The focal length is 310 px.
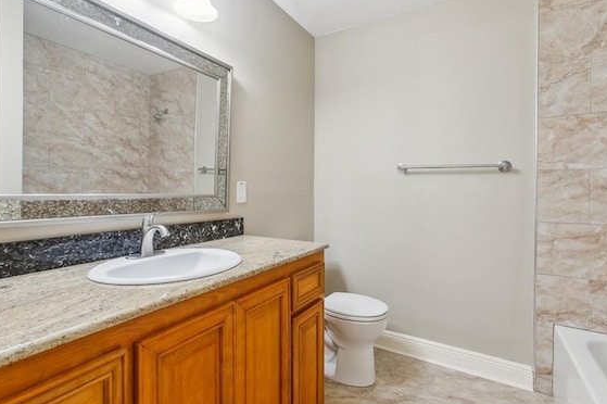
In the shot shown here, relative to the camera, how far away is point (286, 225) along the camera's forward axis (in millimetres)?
2197

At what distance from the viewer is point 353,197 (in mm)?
2380

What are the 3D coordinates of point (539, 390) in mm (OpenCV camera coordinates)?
(1304, 1043, 1835)

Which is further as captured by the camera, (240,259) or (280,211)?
(280,211)

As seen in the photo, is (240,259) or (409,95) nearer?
(240,259)

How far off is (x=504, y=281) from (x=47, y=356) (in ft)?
7.06

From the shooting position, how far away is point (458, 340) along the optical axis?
2.06m

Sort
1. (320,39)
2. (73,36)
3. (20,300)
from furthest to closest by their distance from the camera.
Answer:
(320,39) → (73,36) → (20,300)

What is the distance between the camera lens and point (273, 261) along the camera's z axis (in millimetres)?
1151

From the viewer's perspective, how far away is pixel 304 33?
7.80 feet

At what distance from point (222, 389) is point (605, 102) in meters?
2.20

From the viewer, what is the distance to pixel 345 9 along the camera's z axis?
2122 millimetres

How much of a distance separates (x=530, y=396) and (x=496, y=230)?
91 cm

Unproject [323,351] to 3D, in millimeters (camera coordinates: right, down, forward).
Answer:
(89, 703, 1508)

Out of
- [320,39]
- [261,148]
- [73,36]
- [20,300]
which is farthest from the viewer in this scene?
[320,39]

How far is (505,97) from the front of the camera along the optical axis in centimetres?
188

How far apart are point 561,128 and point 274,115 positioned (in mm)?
1631

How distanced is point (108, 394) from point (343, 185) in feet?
6.49

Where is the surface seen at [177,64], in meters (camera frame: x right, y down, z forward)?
(-0.58, -0.63, 1.40)

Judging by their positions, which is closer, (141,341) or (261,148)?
(141,341)

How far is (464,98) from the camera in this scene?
1.99 metres

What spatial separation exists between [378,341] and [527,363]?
2.81ft

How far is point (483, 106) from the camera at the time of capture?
1940mm
